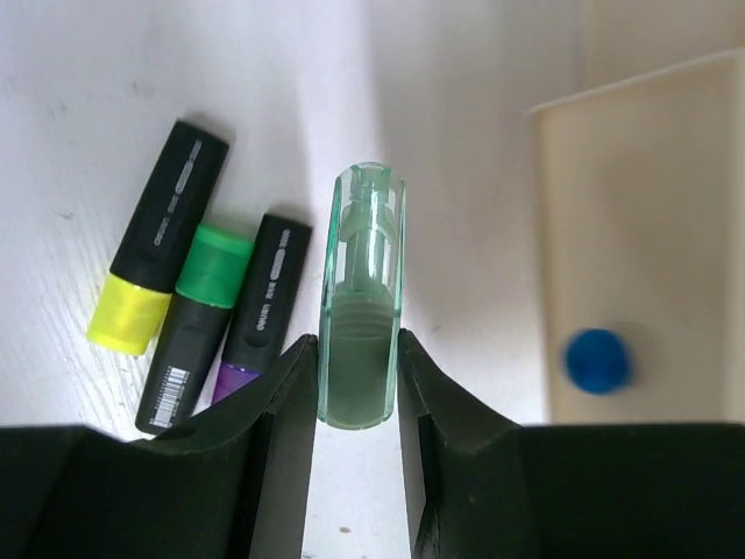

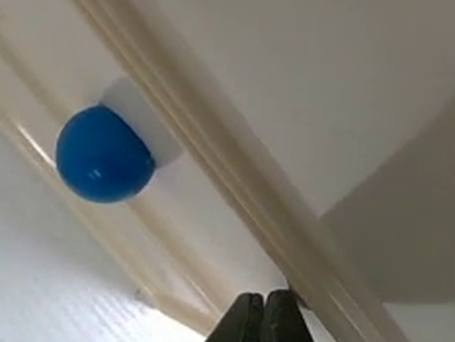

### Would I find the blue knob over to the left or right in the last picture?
Left.

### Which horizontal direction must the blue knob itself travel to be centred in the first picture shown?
Left.

